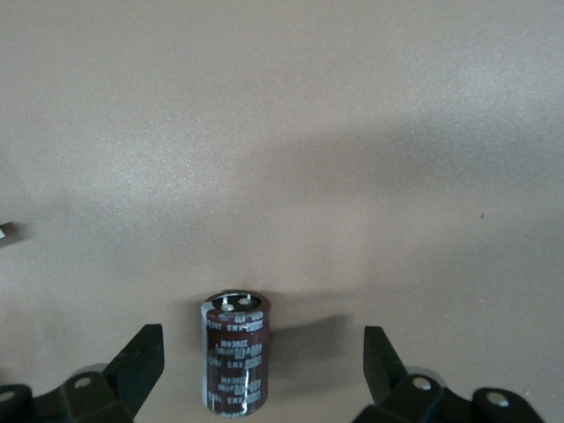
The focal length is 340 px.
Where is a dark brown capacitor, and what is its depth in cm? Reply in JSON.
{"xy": [237, 357], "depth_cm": 13.9}
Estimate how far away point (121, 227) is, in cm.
16.6
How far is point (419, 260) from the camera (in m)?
0.16
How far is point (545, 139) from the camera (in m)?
0.15
